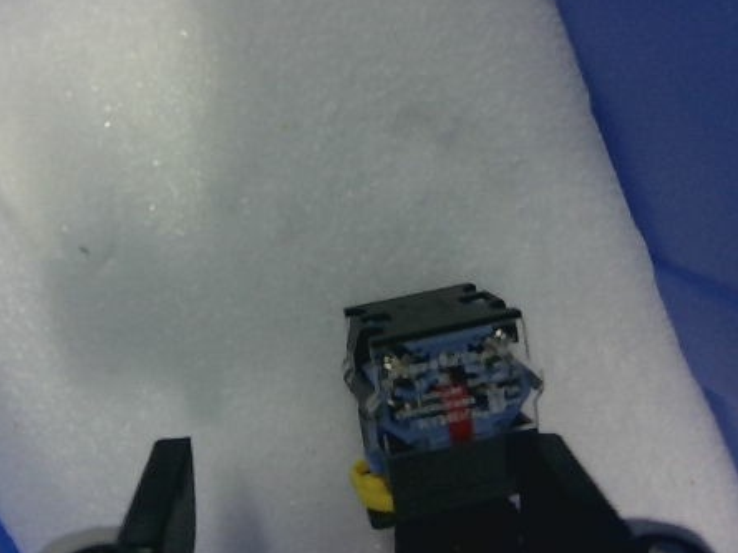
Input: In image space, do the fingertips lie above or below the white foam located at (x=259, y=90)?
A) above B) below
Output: B
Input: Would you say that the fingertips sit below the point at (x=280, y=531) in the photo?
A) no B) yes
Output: A
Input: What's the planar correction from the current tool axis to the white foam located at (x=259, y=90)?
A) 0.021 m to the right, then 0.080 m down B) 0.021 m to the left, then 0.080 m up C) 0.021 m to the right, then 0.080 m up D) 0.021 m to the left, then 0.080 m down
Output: B
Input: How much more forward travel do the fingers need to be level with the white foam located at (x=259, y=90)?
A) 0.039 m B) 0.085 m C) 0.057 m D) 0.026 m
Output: D
